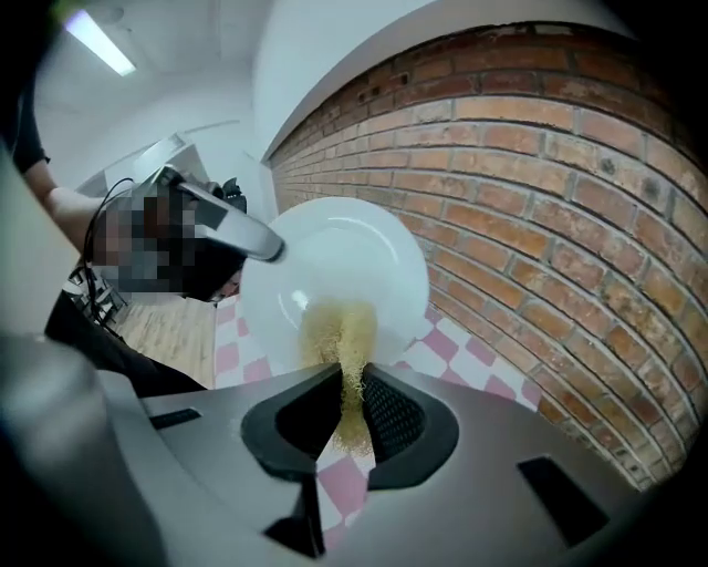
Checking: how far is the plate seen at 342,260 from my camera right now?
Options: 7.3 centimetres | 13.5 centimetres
13.5 centimetres
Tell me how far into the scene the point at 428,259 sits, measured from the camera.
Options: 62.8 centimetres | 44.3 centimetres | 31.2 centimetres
44.3 centimetres
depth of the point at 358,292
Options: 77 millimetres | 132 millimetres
132 millimetres
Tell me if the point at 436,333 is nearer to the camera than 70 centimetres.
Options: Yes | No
Yes
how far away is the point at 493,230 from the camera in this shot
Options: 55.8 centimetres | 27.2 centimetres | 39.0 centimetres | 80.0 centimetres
27.2 centimetres
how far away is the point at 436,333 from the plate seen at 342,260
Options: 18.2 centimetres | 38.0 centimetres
38.0 centimetres
